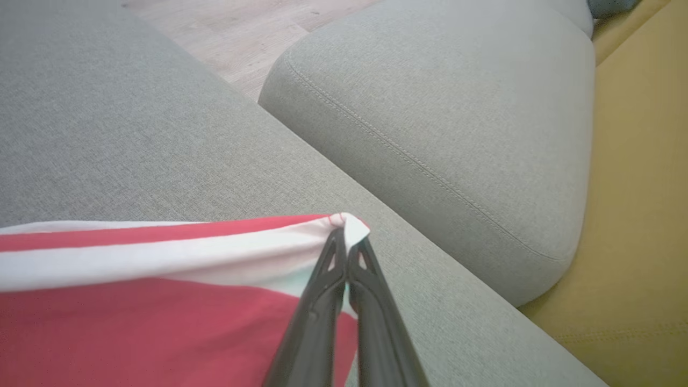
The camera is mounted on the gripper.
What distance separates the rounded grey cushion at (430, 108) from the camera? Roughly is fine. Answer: around 39 centimetres
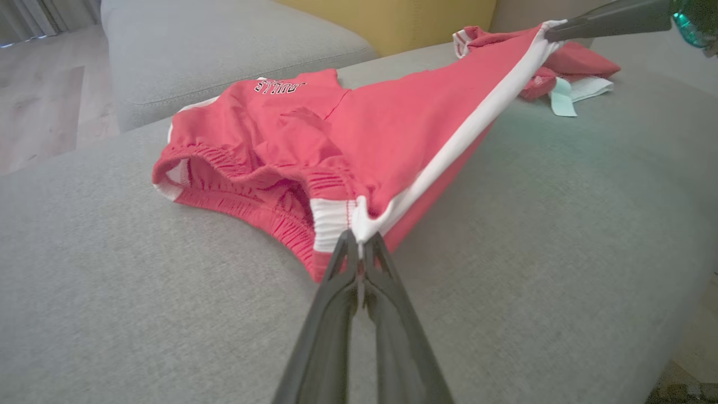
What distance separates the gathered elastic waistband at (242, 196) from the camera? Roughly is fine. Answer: around 20 centimetres
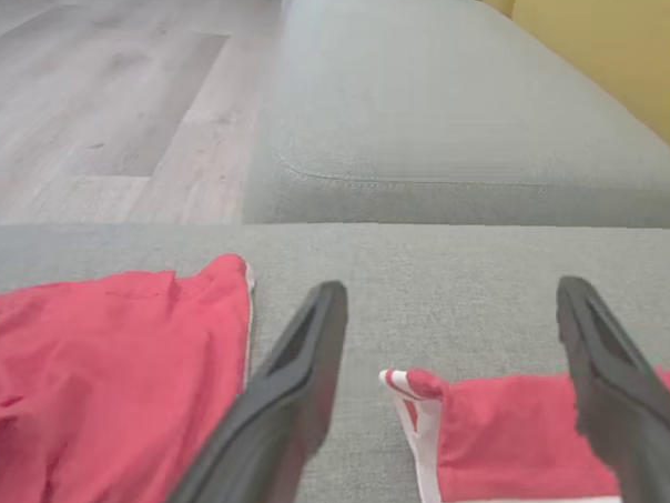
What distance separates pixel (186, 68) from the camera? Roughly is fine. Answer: around 190 centimetres
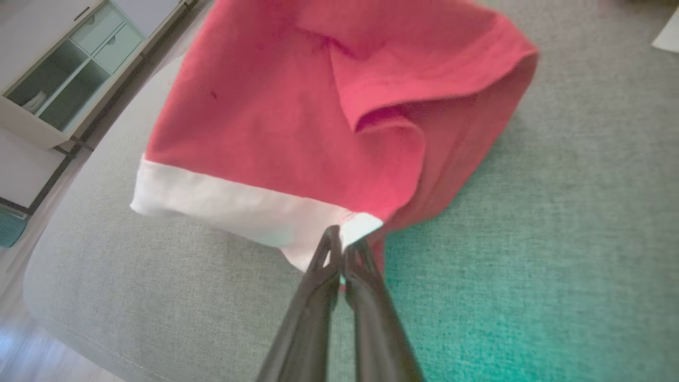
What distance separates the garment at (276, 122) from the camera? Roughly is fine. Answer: around 11 centimetres
